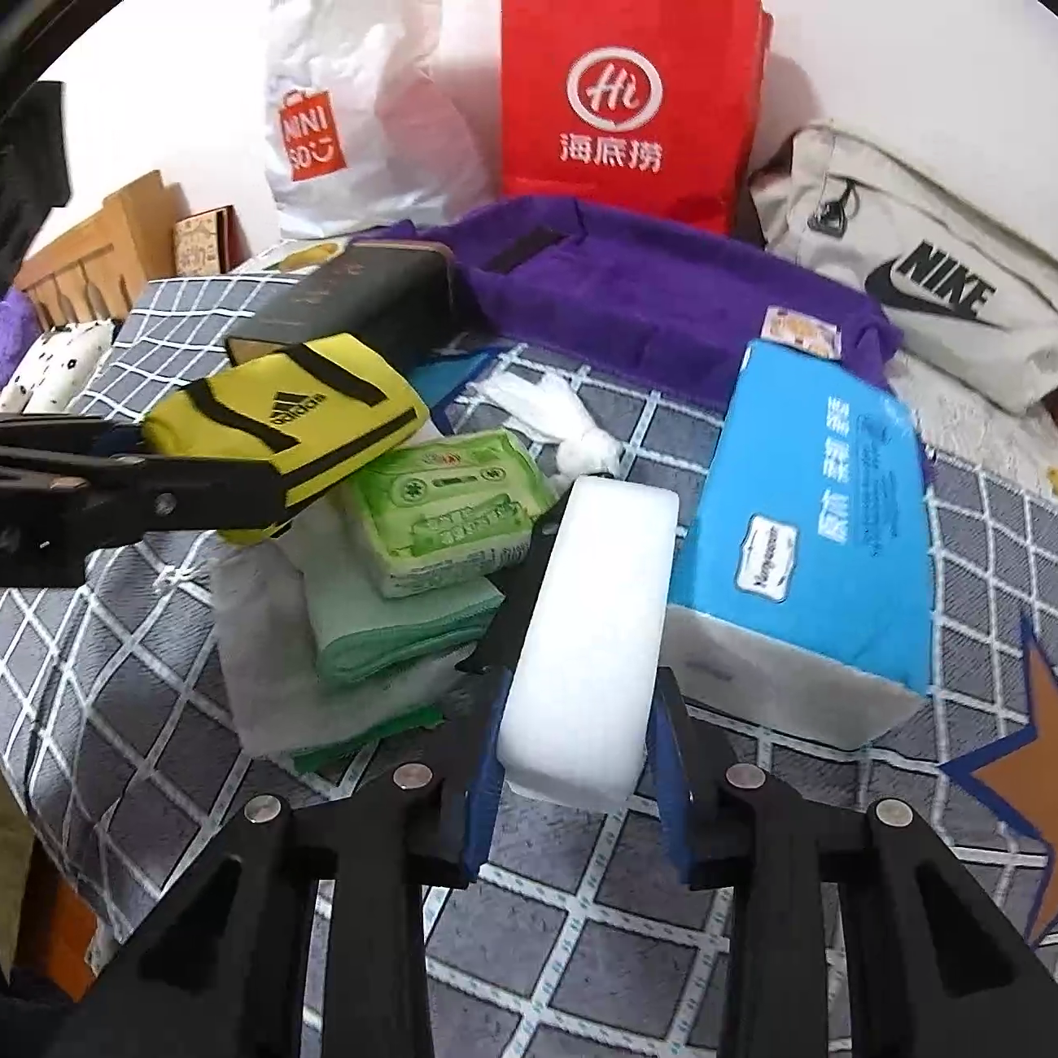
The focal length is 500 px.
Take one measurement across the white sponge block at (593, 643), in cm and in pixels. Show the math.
Actual size ≈ 2.9 cm
Endpoints: (528, 631), (658, 655)
Size in the image = sqrt((658 - 528)^2 + (655 - 631)^2) = 132 px
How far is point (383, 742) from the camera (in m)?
0.152
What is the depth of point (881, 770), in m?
0.147
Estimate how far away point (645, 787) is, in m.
0.148
